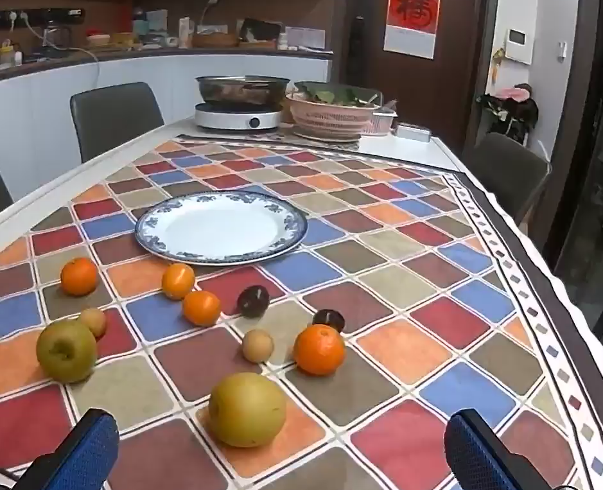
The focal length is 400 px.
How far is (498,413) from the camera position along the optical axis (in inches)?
10.79

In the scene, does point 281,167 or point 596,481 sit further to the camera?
point 281,167

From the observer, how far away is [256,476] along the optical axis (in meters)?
0.21

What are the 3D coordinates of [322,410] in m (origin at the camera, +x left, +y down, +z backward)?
(-0.016, 0.118, -0.268)

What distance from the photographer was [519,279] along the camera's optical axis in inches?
18.92

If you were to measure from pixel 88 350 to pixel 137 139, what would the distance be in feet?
2.72

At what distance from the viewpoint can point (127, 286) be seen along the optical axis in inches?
15.00

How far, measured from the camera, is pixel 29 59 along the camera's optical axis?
1315 millimetres

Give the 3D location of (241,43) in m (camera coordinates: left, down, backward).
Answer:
(0.338, -1.216, -2.145)

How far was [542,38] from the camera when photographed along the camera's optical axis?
184.9cm

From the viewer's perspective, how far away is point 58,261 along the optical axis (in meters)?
0.41

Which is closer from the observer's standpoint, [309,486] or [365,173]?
[309,486]

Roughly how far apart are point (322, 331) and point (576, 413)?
0.25 metres

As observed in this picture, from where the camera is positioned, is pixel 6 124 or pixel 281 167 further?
pixel 6 124

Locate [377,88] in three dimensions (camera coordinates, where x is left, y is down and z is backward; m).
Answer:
(-0.509, -1.048, -2.461)

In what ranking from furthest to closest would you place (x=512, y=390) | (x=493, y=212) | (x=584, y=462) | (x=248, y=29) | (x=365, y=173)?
(x=248, y=29) > (x=365, y=173) > (x=493, y=212) > (x=512, y=390) > (x=584, y=462)

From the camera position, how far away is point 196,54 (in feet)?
6.70

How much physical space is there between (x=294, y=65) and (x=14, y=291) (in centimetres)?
202.3

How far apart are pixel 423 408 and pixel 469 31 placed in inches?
105.72

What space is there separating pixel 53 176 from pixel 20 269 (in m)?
1.08

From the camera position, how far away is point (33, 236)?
461 mm

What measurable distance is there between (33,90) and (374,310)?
4.383 ft

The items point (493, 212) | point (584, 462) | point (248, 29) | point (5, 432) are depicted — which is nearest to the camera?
point (5, 432)
